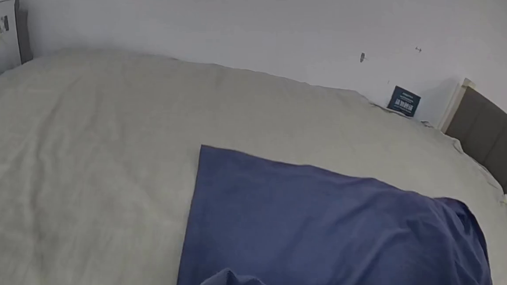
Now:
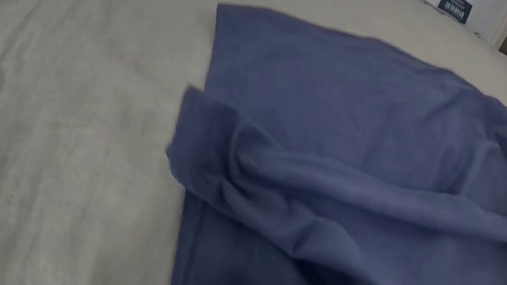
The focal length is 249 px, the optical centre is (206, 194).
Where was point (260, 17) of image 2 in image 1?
[228, 154]
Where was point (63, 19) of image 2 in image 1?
[87, 128]
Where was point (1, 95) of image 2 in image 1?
[44, 184]
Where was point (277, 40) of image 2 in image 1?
[237, 175]
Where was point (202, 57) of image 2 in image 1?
[188, 188]
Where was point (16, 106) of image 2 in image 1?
[60, 199]
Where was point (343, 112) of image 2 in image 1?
[272, 227]
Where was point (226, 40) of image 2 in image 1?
[204, 175]
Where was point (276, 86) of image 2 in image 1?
[232, 211]
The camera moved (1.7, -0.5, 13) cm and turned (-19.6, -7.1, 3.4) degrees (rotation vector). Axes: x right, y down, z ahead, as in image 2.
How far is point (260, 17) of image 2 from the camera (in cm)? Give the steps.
Match in image 1: (228, 154)
Lens distortion: too large to triangulate
Depth by eye ≈ 23.0 cm
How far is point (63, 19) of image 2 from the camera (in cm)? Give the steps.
Match in image 1: (87, 128)
Lens distortion: too large to triangulate
Depth by eye ≈ 25.7 cm
